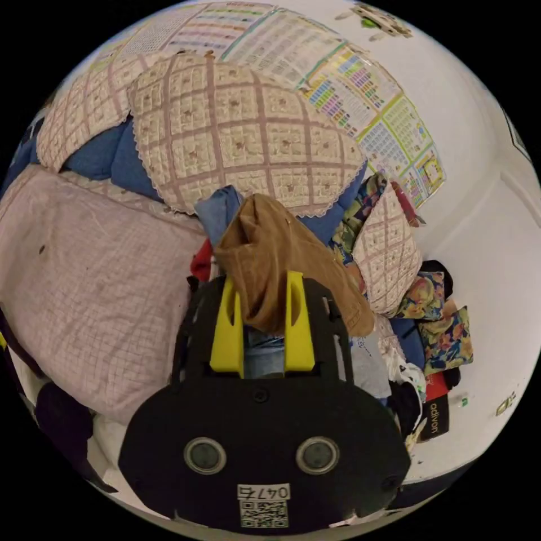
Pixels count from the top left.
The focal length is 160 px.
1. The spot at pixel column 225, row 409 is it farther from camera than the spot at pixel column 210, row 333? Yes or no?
no
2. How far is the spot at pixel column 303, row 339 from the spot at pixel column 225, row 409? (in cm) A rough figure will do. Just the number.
5
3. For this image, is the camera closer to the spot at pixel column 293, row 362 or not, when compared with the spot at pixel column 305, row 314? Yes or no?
yes
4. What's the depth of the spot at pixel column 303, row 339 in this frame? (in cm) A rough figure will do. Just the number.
7
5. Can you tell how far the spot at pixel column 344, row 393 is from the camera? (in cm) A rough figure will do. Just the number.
4
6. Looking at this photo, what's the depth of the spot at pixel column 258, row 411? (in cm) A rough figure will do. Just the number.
4
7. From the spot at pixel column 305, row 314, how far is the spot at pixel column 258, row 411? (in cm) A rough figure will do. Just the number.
5
